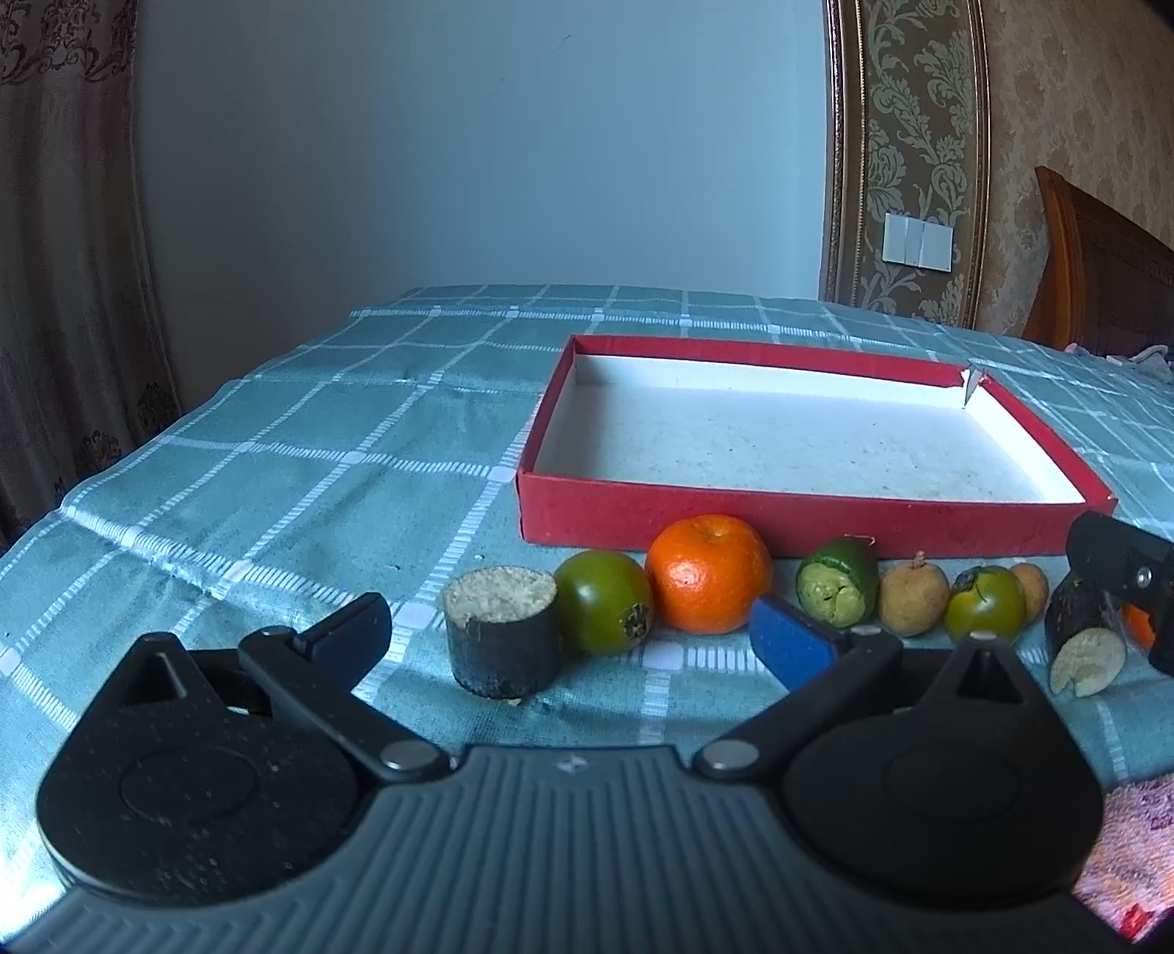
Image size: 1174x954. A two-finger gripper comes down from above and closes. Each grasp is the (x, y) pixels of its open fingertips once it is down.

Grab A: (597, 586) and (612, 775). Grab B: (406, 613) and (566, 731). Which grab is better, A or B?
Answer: B

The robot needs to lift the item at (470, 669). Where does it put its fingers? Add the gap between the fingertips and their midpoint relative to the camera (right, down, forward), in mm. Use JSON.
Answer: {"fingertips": [[437, 681], [581, 641]], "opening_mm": 47, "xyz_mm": [-18, 60, 160]}

